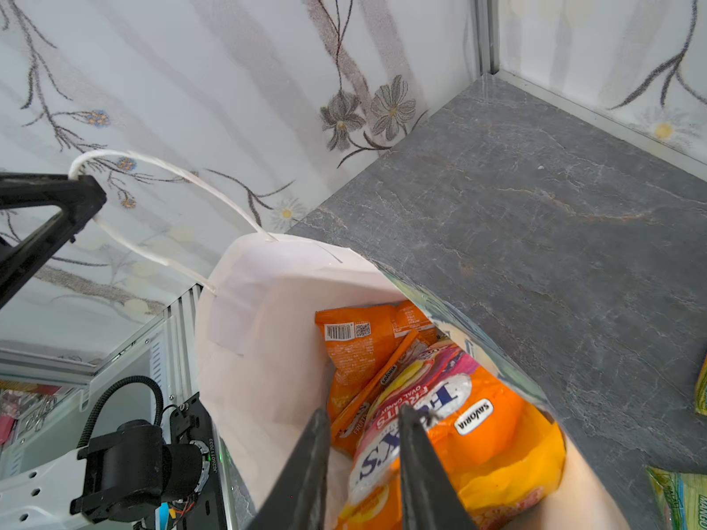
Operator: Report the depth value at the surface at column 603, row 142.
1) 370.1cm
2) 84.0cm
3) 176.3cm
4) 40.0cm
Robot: 4) 40.0cm
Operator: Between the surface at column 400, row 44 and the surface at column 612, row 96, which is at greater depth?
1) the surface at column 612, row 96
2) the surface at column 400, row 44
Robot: 2) the surface at column 400, row 44
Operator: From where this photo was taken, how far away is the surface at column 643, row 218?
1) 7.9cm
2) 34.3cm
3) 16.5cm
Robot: 2) 34.3cm
